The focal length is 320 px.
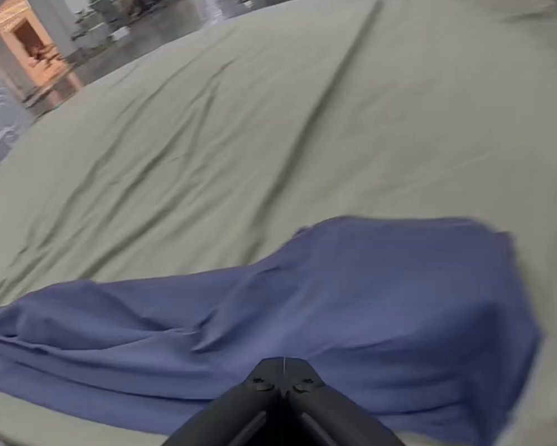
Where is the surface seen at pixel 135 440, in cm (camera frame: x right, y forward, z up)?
(-11.5, 19.7, -17.2)

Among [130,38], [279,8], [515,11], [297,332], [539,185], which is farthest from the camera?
[130,38]

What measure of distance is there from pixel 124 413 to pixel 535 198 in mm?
392

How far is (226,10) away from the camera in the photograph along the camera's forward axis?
10.603ft

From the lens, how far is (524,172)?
241 mm

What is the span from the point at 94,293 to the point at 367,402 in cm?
25.7

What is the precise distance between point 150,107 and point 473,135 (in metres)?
0.574

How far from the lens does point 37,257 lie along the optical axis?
0.399 meters

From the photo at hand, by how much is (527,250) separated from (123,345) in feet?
1.101

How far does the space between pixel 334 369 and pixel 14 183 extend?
93.4 centimetres

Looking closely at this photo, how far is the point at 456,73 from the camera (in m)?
0.368

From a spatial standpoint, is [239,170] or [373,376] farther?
[239,170]

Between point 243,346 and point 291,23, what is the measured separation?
0.746 meters

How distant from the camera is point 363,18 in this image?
58.3cm

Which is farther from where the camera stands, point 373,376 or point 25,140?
point 25,140

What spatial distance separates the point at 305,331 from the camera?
0.635ft

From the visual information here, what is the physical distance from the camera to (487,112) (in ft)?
0.997

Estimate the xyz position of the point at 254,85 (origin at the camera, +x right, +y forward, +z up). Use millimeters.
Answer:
(-40, 496, 229)

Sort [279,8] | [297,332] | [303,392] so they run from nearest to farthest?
[303,392], [297,332], [279,8]

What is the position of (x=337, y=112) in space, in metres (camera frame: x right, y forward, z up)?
(0.073, 0.378, 0.139)

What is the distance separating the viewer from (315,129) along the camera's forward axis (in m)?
0.368

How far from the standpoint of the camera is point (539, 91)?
301mm
